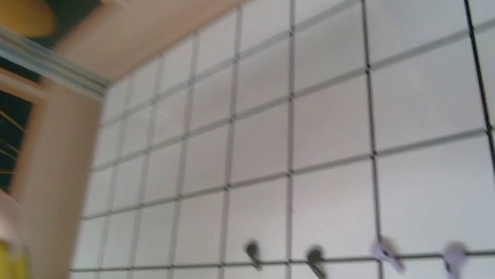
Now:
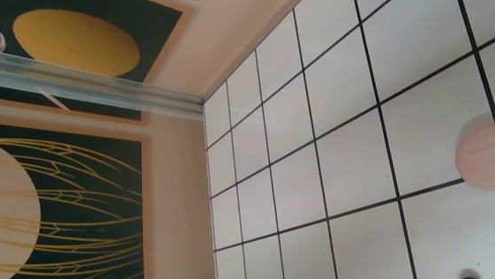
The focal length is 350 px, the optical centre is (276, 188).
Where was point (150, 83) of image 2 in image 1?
[59, 54]
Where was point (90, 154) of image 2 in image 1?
out of view
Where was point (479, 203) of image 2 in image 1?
[267, 196]
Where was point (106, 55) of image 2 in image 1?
[19, 13]
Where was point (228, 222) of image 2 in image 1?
[99, 194]
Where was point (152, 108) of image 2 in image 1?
[54, 76]
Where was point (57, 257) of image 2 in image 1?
out of view
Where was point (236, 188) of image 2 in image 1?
[114, 165]
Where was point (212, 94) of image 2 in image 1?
[117, 81]
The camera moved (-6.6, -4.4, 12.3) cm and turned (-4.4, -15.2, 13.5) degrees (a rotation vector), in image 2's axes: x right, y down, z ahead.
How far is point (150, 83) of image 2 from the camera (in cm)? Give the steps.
Same point in image 1: (59, 54)
Lens distortion: small
With the camera's turn undone = (59, 54) rotated by (4.4, 15.2, -13.5) degrees = (143, 81)
Disparity in x = 143 - 150 = -7 px, too small to triangulate
Estimated depth ~ 69.3 cm
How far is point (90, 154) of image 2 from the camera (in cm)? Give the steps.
Same point in image 1: out of view, so can't triangulate
Estimated depth ~ 63.2 cm
